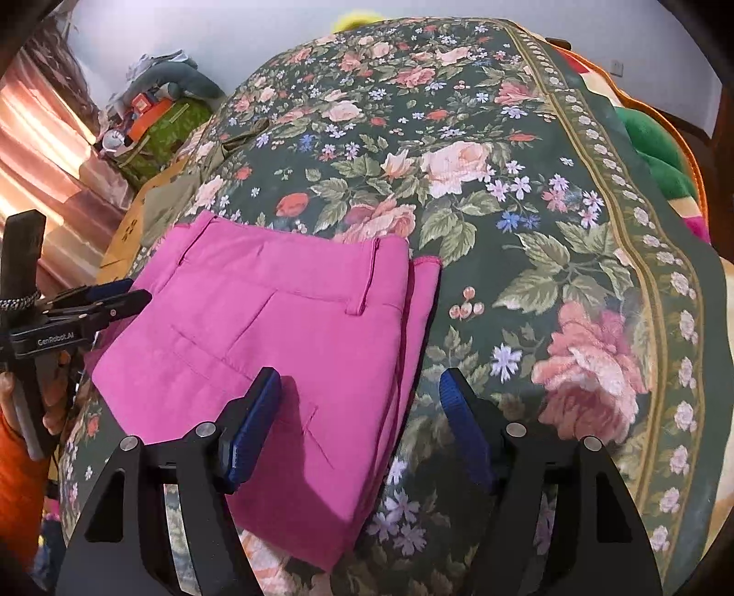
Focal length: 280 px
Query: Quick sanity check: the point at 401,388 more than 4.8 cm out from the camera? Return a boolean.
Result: true
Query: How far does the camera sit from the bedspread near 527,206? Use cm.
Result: 13.2 cm
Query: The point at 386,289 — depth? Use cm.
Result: 13.5 cm
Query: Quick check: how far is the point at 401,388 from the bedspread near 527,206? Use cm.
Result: 12.0 cm
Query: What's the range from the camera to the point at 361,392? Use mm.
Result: 112 mm
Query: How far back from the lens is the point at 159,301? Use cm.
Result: 17.3 cm
